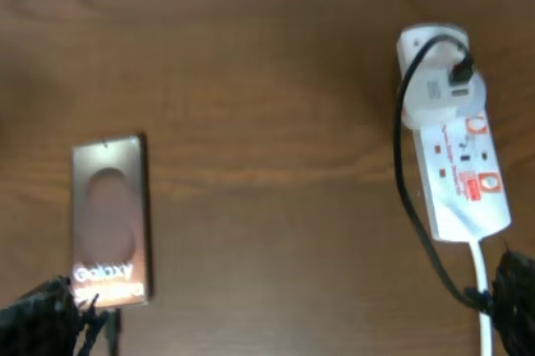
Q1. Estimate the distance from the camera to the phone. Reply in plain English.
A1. Estimated at 40.5cm.

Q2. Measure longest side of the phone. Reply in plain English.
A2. Roughly 15.9cm at its longest.

